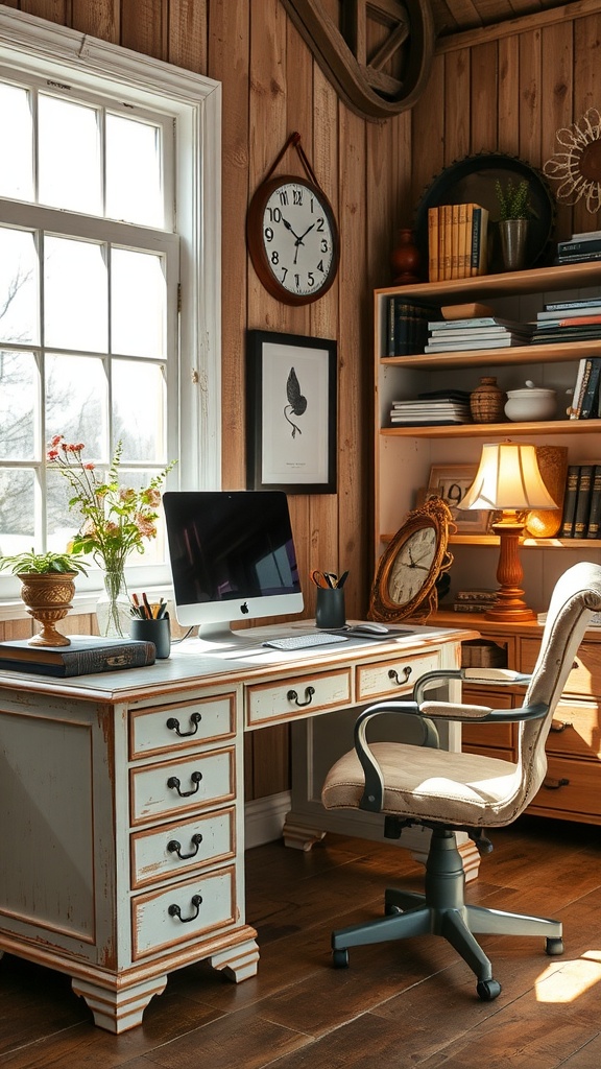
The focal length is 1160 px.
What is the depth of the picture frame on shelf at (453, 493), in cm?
439.8
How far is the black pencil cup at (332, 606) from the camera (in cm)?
350.8
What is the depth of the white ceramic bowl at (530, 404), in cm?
404.7
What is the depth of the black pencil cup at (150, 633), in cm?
292.6
